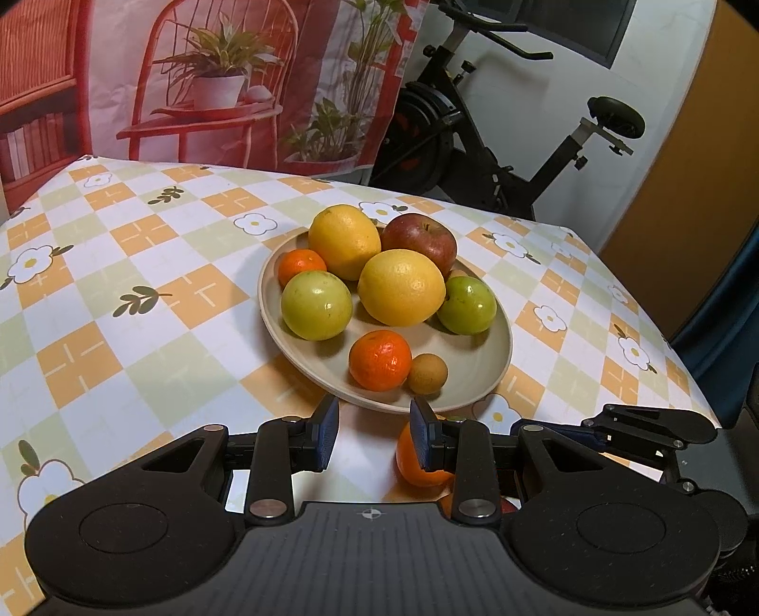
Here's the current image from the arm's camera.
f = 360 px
Input: Determine the vector, in cm, from the camera's origin to the red apple, with components along x forward, y left, z up.
Output: (27.6, -3.2, 7.1)
Input: Relative to the camera, what is the 3D location of the tangerine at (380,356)? Give three values in cm along the axes x forward, y left, z up.
Output: (20.6, -0.5, -2.1)
